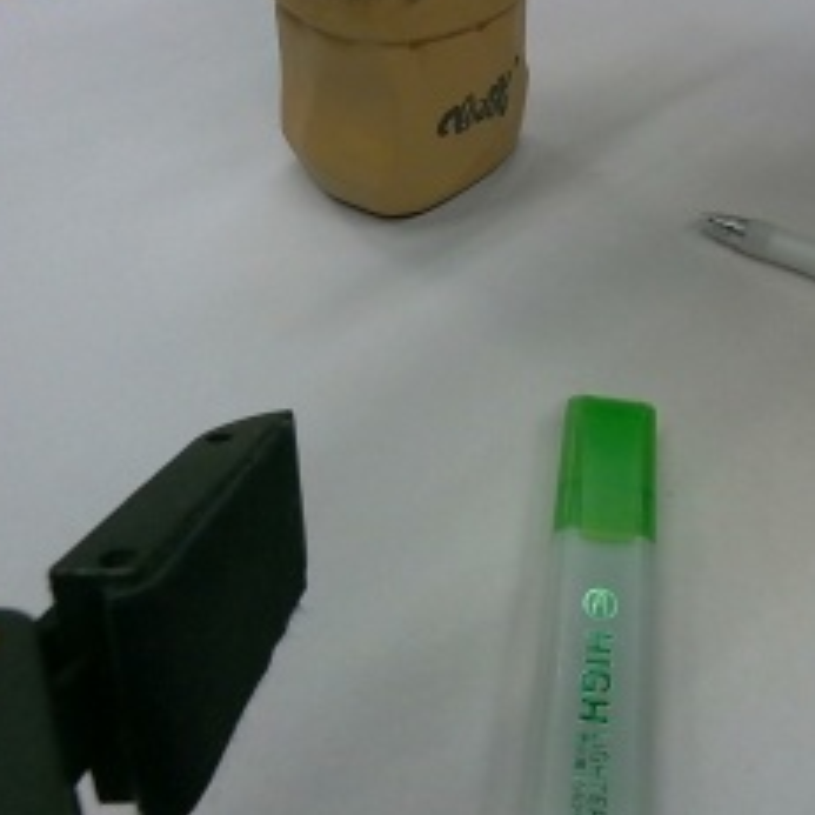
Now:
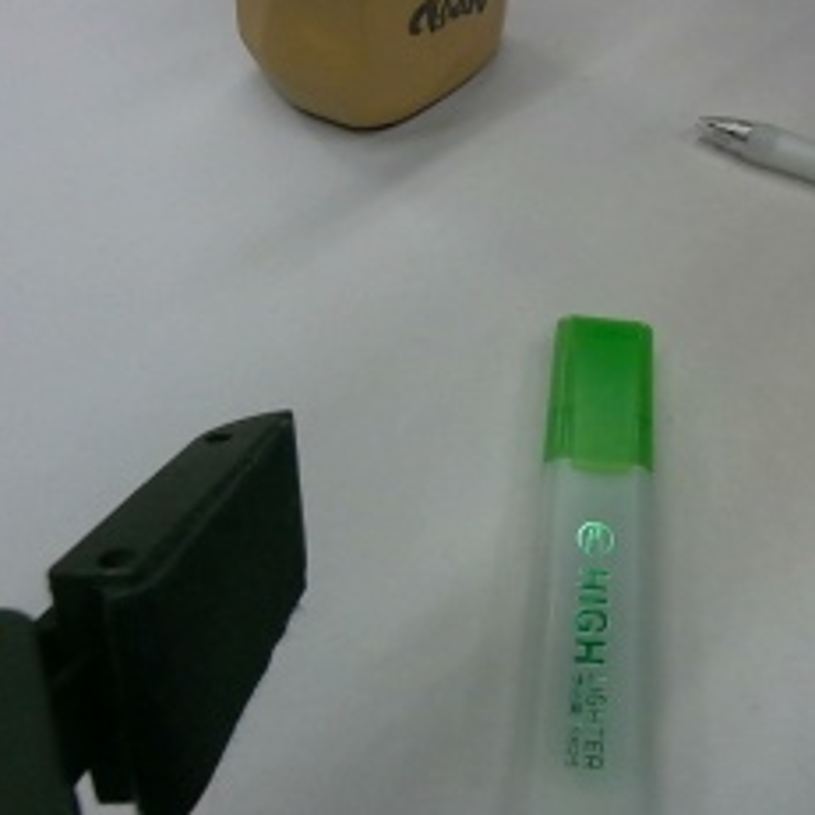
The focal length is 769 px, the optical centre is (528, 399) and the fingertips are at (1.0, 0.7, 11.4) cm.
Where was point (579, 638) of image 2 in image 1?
[584, 697]
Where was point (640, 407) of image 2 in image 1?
[643, 482]
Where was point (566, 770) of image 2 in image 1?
out of view
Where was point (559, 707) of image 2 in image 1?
[564, 759]
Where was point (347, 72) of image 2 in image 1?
[380, 166]
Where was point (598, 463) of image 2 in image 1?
[603, 534]
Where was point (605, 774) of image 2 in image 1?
out of view
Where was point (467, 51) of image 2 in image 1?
[489, 148]
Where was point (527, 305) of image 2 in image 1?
[539, 383]
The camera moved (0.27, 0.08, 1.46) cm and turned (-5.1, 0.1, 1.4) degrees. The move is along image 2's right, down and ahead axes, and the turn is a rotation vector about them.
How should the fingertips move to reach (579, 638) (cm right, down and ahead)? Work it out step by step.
Match in image 1: (584, 697)
Lens distortion: small
With the camera's turn undone = (584, 697) rotated by (5.1, -0.1, -1.4) degrees = (587, 619)
Parallax in y = 619 - 638 = -19 px
Pixels from centre = 619 - 399 = 220 px
Depth = (focal length × move down - pixels from centre × move ahead) / parallax = (769 × 0.08 - 220 × 1.46) / (-19) = (61.52 - 321.2) / (-19) = -259.68 / (-19) = 13.7 cm
Right of the camera = (x - centre x) × depth / focal length = (579 - 528) × 13.7 / 769 = 0.9 cm
Down from the camera = (y - centre y) × depth / focal length = (638 - 399) × 13.7 / 769 = 4.3 cm
Offset = (right, down, depth) - fingertips = (0.9, 4.3, 13.7) - (1.0, 0.7, 11.4) = (-0.1, 3.6, 2.3) cm
Between the fingers? no
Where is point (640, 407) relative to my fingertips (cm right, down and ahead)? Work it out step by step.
Match in image 1: (643, 482)
Lens distortion: small
With the camera's turn undone = (643, 482) rotated by (5.1, -0.1, -1.4) degrees = (642, 410)
Parallax in y = 410 - 407 = 3 px, too small to triangulate
Estimated depth ≈ 17.2 cm
Right of the camera = (x - centre x) × depth / focal length = (640 - 528) × 17.2 / 769 = 2.5 cm
Down from the camera = (y - centre y) × depth / focal length = (407 - 399) × 17.2 / 769 = 0.2 cm
Offset = (right, down, depth) - fingertips = (2.5, 0.2, 17.2) - (1.0, 0.7, 11.4) = (1.5, -0.5, 5.8) cm
Between the fingers? no
